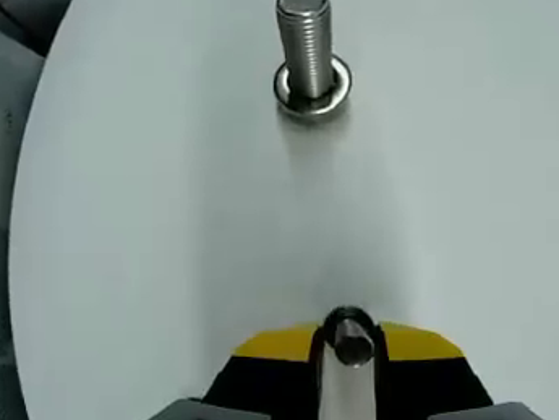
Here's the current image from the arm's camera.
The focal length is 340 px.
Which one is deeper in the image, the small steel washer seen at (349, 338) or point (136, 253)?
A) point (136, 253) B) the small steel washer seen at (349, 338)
A
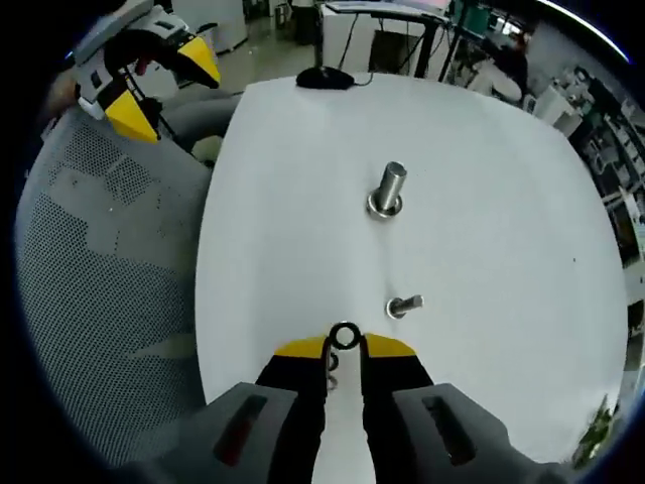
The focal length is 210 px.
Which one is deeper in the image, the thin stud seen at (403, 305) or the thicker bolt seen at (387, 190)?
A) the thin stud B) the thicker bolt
B
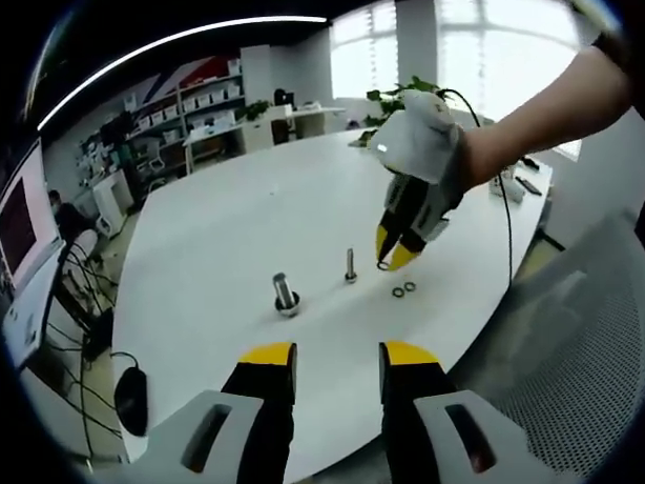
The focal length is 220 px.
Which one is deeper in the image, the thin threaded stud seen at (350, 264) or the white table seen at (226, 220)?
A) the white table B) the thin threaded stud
A
